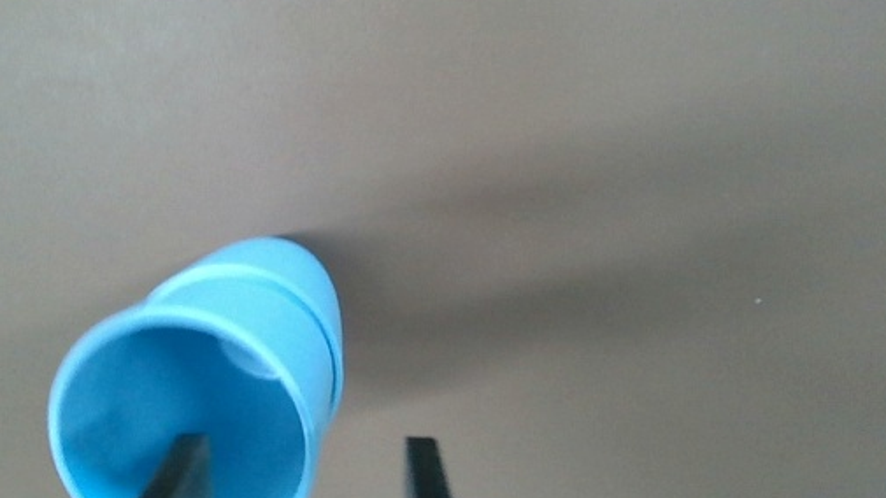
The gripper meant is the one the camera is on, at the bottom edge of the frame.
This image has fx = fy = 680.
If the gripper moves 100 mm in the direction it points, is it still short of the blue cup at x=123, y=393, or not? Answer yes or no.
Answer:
no
